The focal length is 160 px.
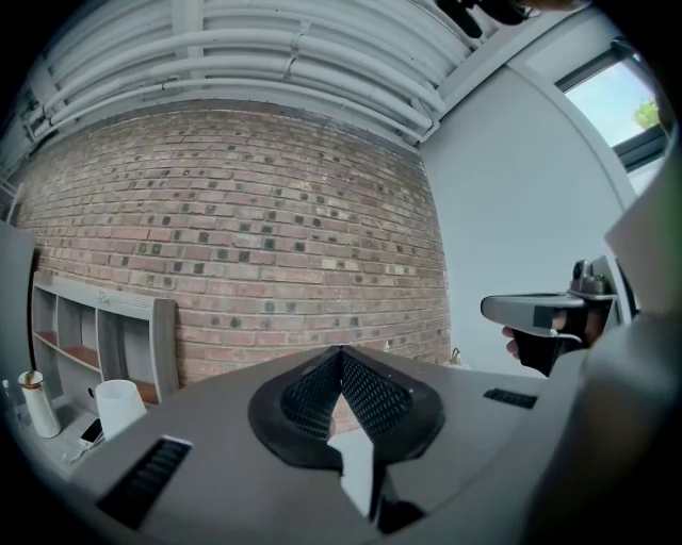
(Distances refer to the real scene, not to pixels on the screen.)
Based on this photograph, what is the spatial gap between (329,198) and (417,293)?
654mm

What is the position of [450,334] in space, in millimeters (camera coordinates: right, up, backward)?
(706, -412, -873)

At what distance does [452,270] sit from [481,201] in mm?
473

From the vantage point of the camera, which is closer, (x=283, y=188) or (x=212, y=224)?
(x=212, y=224)

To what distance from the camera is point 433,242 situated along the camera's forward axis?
3.099ft

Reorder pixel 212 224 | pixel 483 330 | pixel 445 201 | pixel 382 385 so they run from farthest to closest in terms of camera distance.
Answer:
pixel 445 201
pixel 483 330
pixel 212 224
pixel 382 385

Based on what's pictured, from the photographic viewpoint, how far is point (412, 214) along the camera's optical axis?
0.911 metres

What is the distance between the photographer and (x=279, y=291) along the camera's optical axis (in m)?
0.551

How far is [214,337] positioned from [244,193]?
55.2cm

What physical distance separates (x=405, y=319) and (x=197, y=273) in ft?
2.947

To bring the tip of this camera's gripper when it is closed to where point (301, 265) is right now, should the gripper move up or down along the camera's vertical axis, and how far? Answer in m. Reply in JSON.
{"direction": "up", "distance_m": 0.073}

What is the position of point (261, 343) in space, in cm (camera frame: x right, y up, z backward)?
(-26.9, -25.0, -49.4)

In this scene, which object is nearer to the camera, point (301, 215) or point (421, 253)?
point (301, 215)

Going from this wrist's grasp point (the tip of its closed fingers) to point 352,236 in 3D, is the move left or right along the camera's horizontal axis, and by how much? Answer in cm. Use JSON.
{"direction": "right", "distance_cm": 4.7}

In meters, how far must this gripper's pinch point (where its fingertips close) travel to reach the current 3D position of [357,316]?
0.560

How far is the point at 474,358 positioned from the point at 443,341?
21.6 cm

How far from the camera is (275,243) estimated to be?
0.574 meters

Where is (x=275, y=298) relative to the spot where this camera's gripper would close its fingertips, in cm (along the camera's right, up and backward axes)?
(-23.6, -4.5, -43.2)

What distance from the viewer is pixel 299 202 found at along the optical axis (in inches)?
25.19

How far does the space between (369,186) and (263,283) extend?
0.718 metres

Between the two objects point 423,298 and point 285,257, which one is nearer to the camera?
point 285,257

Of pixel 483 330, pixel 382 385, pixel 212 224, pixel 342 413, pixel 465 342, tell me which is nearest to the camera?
pixel 382 385

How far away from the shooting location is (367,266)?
0.711 metres

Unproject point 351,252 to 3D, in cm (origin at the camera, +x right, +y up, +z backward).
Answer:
(4.8, 7.8, -69.1)

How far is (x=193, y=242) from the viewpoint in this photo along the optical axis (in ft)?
1.490

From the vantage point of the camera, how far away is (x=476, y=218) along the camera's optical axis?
0.778 meters

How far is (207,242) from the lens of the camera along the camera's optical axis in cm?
47.5
